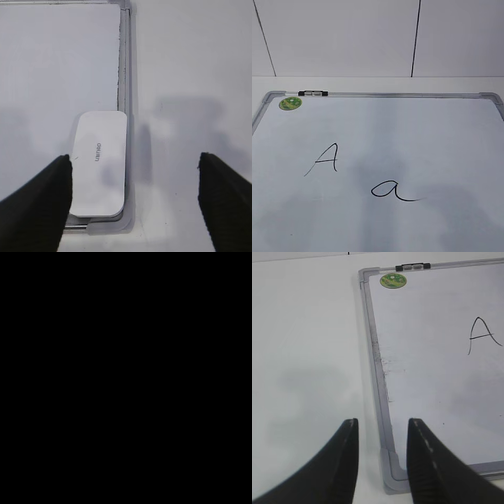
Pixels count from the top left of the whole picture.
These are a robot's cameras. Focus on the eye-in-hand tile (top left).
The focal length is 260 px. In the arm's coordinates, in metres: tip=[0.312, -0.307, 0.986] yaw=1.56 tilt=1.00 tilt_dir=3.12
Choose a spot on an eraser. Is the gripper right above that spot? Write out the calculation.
Eraser: at (98, 164)
Going straight down, the gripper lands at: (129, 235)
Gap right in the image ~ -0.034 m
Gap up in the image ~ 0.066 m
Image right, in the arm's axes = (cos(yaw), sin(yaw)) = (cos(1.56), sin(1.56)) = (0.011, 1.000)
Image up, in the arm's axes = (-sin(yaw), cos(yaw)) = (-1.000, 0.011)
Move = gap right * image right + gap up * image up = -0.034 * (0.011, 1.000) + 0.066 * (-1.000, 0.011) = (-0.066, -0.033) m
Goal = tip + move = (0.312, -0.307) + (-0.066, -0.033) = (0.246, -0.340) m
Distance to move = sqrt((-0.066)**2 + (-0.033)**2) = 0.074 m
Lined up (within 0.02 m)? 0.074 >= 0.02, so no
